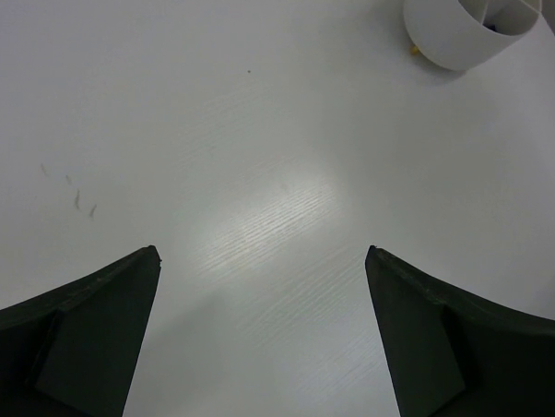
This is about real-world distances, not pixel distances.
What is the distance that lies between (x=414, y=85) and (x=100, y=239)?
1.383 ft

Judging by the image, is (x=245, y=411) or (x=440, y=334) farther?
(x=245, y=411)

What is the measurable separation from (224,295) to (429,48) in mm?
399

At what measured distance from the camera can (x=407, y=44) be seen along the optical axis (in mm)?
489

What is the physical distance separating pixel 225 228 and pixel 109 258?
4.38 inches

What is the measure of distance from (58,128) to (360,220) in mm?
324

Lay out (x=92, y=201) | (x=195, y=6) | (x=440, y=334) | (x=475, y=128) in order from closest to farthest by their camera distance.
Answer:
(x=440, y=334) < (x=92, y=201) < (x=195, y=6) < (x=475, y=128)

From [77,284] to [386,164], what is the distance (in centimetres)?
39.5

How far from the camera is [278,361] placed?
356mm

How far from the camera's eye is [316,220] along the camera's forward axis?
398 mm

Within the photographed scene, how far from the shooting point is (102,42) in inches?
14.45

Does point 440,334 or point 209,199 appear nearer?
point 440,334

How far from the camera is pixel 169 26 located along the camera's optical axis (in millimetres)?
392

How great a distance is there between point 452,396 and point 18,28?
44.7cm

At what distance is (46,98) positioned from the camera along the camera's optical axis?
1.117ft

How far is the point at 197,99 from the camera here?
1.263 feet

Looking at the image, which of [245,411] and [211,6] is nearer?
[245,411]

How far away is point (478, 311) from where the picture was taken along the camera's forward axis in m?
0.08

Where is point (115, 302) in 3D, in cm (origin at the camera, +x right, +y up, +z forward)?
(-4.9, -2.9, 11.0)

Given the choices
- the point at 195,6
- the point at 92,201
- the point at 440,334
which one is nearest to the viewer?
the point at 440,334

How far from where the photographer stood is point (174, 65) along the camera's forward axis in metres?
0.39

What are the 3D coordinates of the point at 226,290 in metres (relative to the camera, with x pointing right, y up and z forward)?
(-0.050, -0.080, 0.355)

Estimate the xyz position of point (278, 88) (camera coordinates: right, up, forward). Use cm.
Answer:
(0.1, 13.9, 41.7)
